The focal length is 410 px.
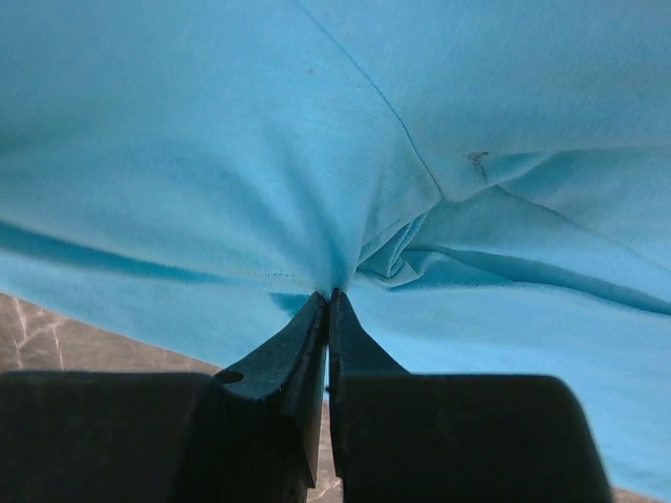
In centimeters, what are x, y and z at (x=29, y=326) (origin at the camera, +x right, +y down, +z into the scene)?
(-18.9, 4.6, 24.5)

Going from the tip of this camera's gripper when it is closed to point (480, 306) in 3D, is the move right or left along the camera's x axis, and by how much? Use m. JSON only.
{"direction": "right", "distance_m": 0.062}

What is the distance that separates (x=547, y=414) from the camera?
0.104 ft

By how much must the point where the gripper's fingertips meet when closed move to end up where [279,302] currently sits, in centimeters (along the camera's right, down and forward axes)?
(-2.2, 0.4, 2.5)

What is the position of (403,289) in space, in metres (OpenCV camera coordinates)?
(0.024, 0.016, 0.167)

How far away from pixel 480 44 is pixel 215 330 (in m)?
0.17

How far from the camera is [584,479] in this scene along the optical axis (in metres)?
0.03

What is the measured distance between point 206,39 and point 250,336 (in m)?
0.13

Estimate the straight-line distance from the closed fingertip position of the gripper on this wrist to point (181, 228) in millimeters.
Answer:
61

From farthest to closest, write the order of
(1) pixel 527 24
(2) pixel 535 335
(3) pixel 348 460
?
(2) pixel 535 335, (1) pixel 527 24, (3) pixel 348 460

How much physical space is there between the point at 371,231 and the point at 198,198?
6.1 cm

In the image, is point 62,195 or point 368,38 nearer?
point 368,38

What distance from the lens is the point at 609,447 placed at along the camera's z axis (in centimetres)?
22.4

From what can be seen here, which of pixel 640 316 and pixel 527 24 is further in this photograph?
pixel 640 316

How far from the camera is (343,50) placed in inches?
4.39

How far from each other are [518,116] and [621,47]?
2.9 centimetres

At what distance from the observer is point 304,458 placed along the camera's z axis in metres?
0.07

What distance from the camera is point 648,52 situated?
0.347ft

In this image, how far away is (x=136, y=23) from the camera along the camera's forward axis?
0.11m

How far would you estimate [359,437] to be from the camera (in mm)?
31

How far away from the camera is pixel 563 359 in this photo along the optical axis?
0.18m

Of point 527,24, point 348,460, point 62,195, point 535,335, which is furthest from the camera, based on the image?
point 535,335

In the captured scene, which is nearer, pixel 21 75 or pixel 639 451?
pixel 21 75

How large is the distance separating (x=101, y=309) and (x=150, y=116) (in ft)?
0.42

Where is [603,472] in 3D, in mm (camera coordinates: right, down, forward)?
(20, 17, 31)

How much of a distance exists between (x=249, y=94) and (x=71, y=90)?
0.06 m

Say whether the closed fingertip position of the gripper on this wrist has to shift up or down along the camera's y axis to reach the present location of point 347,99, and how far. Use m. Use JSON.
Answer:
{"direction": "up", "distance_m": 0.061}
